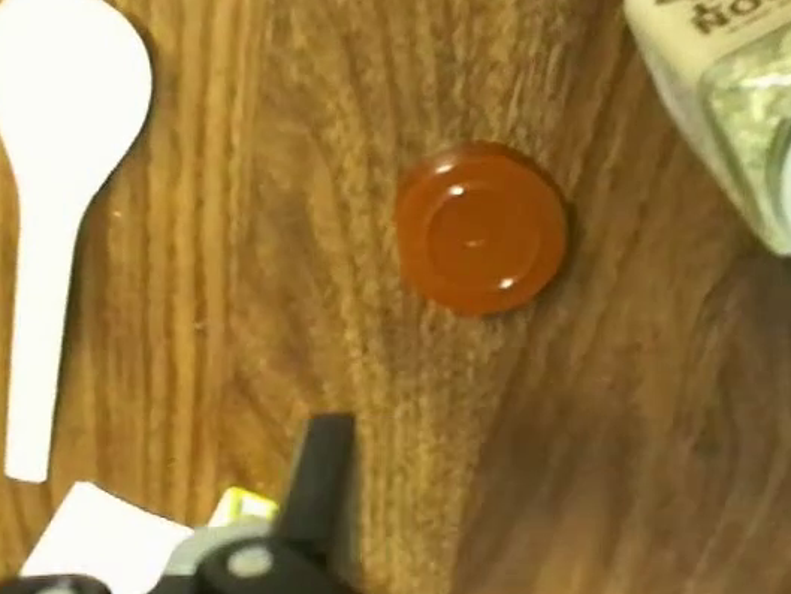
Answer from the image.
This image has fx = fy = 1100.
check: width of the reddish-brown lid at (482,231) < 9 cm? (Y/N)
Y.
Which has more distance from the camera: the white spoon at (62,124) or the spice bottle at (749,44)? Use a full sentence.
Of the spice bottle at (749,44) and the white spoon at (62,124), the one with the larger depth is the white spoon.
